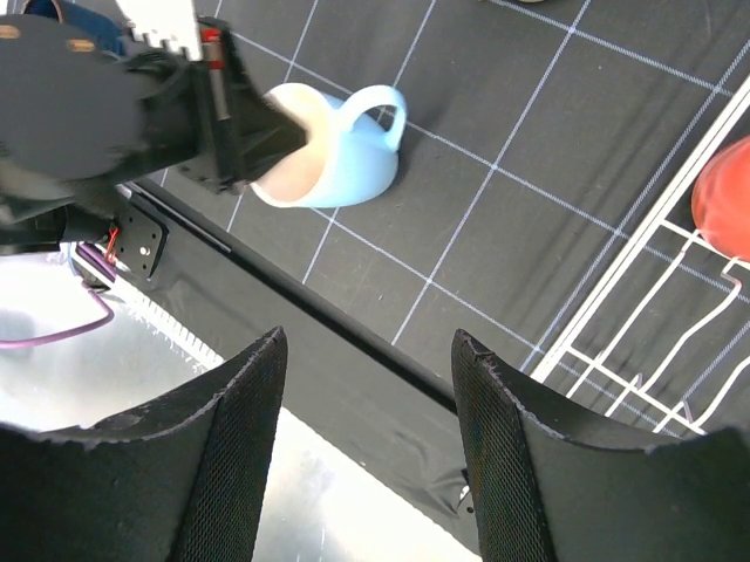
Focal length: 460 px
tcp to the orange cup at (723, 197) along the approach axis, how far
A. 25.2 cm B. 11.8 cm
B
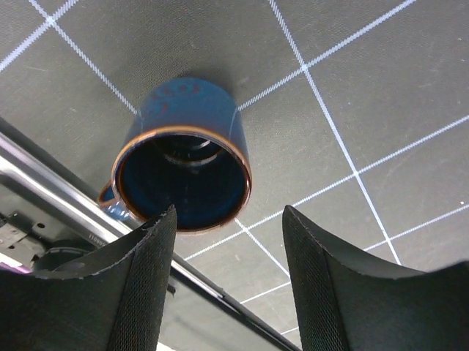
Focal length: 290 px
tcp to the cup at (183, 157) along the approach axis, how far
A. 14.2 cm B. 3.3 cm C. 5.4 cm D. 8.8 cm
C
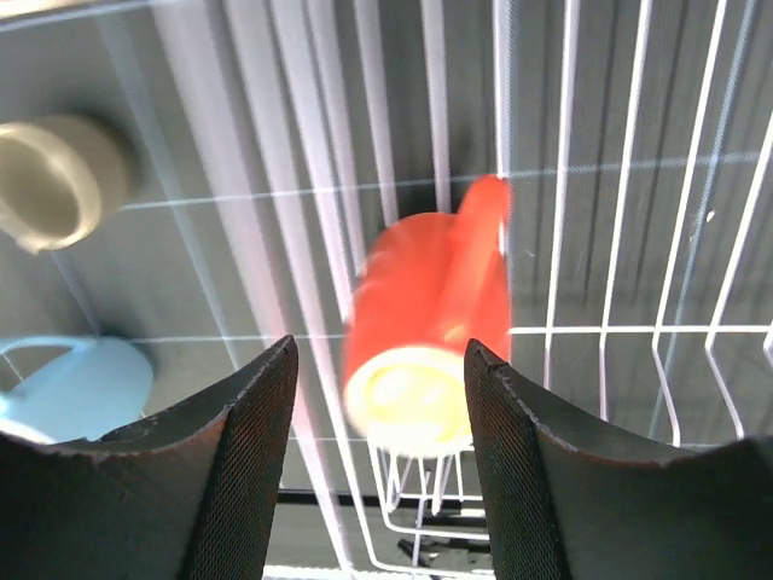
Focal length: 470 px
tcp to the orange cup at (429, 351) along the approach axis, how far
1.5 cm.
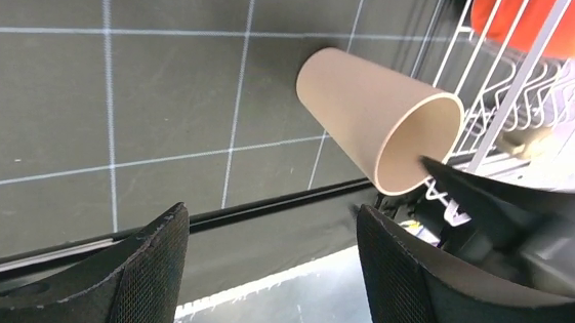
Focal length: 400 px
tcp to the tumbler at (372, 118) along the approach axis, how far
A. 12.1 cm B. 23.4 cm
A
